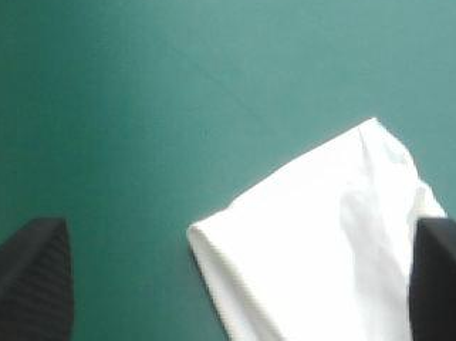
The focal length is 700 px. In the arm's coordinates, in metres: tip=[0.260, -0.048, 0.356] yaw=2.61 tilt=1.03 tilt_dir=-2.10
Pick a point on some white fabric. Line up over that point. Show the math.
White fabric: pixel (306, 262)
Spot straight below the gripper: below the image
Error right in the image ≈ 0.032 m
Error up in the image ≈ 0.125 m
Image right, in the arm's axes = (cos(yaw), sin(yaw)) = (cos(2.61), sin(2.61)) = (-0.862, 0.507)
Image up, in the arm's axes = (-sin(yaw), cos(yaw)) = (-0.507, -0.862)
Move = error right · image right + error up · image up = 0.032 · (-0.862, 0.507) + 0.125 · (-0.507, -0.862) = (-0.091, -0.092) m
Goal = tip + move = (0.260, -0.048) + (-0.091, -0.092) = (0.169, -0.140) m
Distance to move = √((-0.091)² + (-0.092)²) = 0.129 m
Already lined up (within 0.02 m)? 0.129 ≥ 0.02, so no
